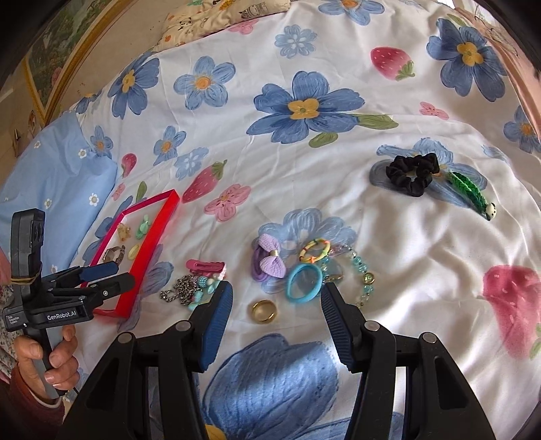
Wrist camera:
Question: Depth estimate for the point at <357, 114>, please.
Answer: Approximately 14.1 in

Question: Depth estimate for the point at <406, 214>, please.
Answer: Approximately 7.2 in

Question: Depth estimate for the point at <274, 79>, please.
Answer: Approximately 17.0 in

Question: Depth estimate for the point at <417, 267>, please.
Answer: Approximately 5.9 in

